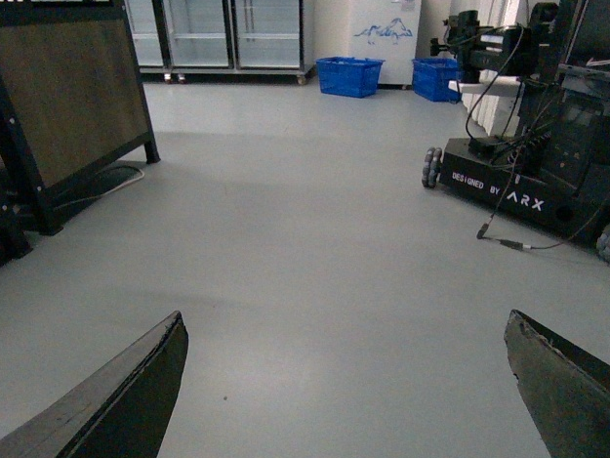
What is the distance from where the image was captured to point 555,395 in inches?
3.16

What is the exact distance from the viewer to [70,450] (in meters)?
0.060

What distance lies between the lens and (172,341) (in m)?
0.089

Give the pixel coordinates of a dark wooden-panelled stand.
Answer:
(71, 104)

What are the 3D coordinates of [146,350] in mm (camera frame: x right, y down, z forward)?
(-33, 25, 81)

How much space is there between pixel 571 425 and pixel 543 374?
1.0 cm

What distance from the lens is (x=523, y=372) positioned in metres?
0.090

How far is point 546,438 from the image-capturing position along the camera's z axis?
84mm

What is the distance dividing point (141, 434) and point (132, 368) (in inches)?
0.57

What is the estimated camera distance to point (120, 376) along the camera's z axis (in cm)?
7.3

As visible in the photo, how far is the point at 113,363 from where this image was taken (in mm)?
76

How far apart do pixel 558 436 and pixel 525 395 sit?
11mm

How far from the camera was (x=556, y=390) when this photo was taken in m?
0.080

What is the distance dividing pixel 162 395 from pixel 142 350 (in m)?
0.012

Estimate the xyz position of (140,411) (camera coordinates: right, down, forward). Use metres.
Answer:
(-0.033, 0.037, 0.077)
